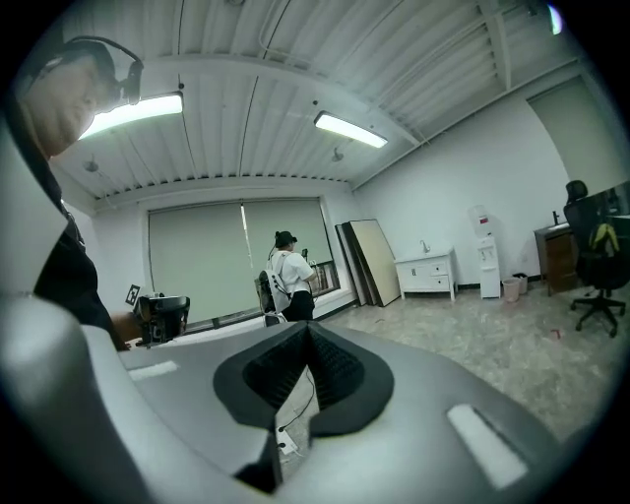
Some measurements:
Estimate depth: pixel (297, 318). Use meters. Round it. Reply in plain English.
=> Pixel (297, 318) has a depth from the camera of 1.5 metres.
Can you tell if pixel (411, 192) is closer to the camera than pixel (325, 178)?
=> Yes
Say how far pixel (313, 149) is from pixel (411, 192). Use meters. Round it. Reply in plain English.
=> The distance separating pixel (313, 149) and pixel (411, 192) is roughly 2.1 metres.
